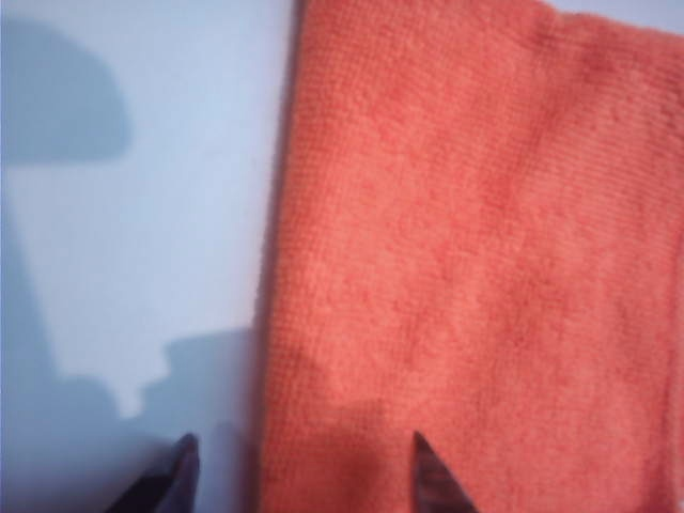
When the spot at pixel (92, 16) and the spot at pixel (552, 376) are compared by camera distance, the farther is the spot at pixel (552, 376).
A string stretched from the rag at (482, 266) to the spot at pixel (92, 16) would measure four inches.
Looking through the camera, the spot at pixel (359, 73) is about five inches away.
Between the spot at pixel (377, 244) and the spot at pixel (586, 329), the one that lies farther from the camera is the spot at pixel (586, 329).
